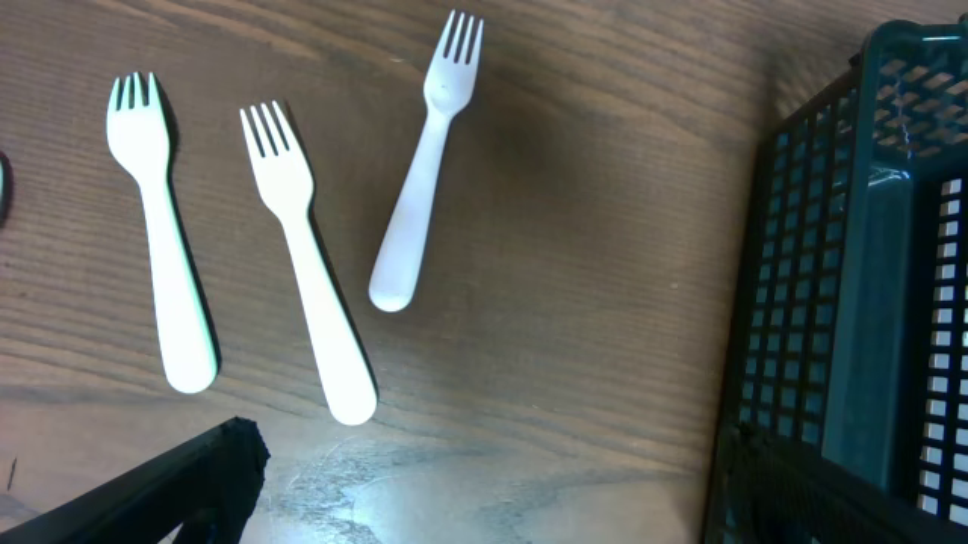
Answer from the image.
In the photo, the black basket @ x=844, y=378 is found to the right of the gripper.
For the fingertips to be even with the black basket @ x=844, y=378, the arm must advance 0.079 meters.
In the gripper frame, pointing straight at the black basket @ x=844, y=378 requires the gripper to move down.
